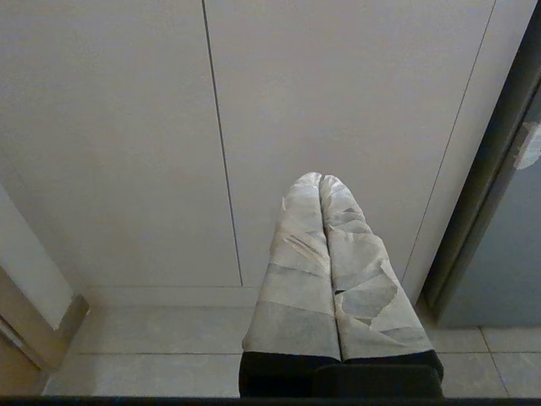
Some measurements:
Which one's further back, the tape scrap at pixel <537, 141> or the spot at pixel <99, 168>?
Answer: The more distant is the spot at pixel <99, 168>.
